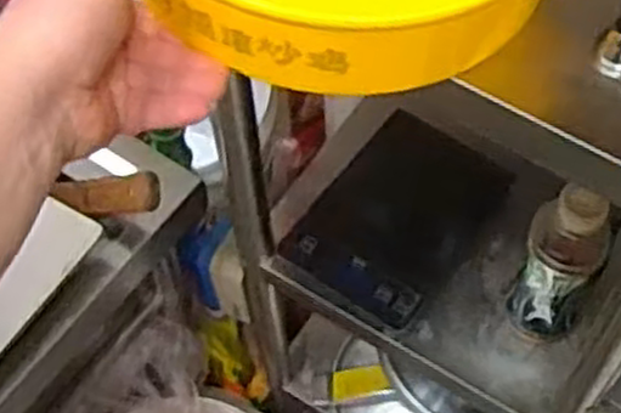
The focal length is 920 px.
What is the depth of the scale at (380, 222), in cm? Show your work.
Edges: (460, 141), (329, 302)
Actual size ~ 21.9 cm
Size in pixels = sqrt((460 - 329)**2 + (302 - 141)**2) = 208 px
Depth = focal length * actual size / size in pixels = 920 * 21.9 / 208 = 96.9 cm
